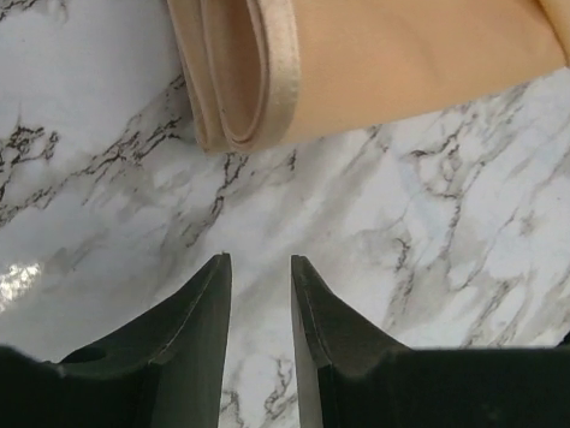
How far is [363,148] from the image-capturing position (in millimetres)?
187

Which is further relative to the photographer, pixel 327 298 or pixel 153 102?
pixel 153 102

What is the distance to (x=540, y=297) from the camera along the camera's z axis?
12.28 inches

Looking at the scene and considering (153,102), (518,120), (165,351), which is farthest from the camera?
(518,120)

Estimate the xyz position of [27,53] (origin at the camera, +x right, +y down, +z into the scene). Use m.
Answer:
(-0.067, -0.042, 0.119)

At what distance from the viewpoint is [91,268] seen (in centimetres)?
15.1

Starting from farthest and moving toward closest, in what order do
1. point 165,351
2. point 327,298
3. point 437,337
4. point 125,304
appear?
1. point 437,337
2. point 125,304
3. point 327,298
4. point 165,351

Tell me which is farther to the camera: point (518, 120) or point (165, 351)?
point (518, 120)

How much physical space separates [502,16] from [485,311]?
0.180m

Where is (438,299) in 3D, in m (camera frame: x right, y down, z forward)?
(0.082, 0.046, 0.254)

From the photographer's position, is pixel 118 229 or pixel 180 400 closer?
pixel 180 400

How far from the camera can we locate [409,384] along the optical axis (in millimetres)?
32

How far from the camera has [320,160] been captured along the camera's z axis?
0.179 meters

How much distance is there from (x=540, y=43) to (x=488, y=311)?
16.4 centimetres

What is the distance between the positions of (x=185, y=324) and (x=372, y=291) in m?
0.147

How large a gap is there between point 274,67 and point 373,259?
13.1cm

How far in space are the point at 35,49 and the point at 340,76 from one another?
0.261 ft

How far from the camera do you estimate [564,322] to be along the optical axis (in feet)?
1.136

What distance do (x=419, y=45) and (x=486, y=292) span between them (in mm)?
183

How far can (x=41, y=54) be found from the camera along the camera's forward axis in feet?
0.397

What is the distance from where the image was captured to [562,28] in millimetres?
183

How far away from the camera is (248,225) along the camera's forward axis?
17.4 centimetres

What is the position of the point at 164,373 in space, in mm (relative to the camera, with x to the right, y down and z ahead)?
(-17, 22, 66)
